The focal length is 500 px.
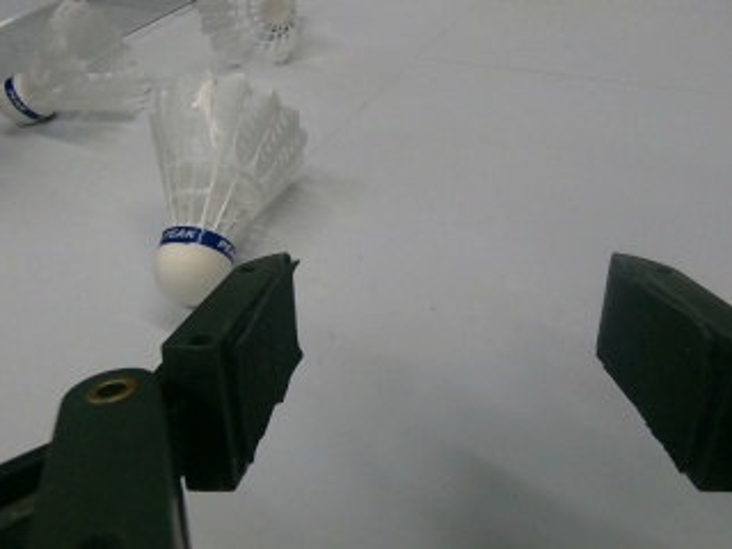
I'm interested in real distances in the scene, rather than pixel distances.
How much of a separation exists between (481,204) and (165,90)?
129 millimetres

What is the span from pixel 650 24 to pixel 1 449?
0.38m

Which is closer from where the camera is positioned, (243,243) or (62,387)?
(62,387)

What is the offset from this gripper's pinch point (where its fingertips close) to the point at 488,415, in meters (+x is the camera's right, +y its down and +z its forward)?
(0.016, 0.031, 0.027)

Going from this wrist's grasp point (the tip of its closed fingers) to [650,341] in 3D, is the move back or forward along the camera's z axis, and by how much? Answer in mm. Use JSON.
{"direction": "back", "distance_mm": 31}

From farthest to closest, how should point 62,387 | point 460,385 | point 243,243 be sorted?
1. point 243,243
2. point 62,387
3. point 460,385

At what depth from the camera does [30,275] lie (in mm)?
216

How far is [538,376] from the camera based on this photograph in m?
0.14

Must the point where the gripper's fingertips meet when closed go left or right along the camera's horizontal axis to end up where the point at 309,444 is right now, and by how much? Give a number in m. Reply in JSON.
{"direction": "left", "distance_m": 0.034}

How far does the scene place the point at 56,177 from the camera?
0.884ft

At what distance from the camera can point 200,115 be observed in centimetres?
18.5

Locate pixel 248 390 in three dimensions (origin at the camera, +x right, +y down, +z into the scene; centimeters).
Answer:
(-1.8, 1.7, 7.6)

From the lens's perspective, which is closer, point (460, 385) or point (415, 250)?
point (460, 385)

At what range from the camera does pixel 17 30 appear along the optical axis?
1.456ft

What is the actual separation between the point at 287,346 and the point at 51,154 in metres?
0.26

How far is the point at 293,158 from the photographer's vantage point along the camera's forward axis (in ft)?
0.68

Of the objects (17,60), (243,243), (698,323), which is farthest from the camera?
(17,60)

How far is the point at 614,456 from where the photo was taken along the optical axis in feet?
0.41

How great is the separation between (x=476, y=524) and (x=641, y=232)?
0.12 m

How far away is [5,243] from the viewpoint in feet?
0.77

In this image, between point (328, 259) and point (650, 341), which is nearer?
point (650, 341)

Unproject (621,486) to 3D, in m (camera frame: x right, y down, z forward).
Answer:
(0.064, 0.053, 0.119)

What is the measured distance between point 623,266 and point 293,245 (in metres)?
0.14

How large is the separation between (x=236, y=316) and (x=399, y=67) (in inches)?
10.22

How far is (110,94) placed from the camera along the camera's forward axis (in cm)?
30.0

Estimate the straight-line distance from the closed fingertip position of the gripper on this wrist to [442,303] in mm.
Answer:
58

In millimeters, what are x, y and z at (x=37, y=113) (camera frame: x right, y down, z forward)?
(-190, -94, 303)
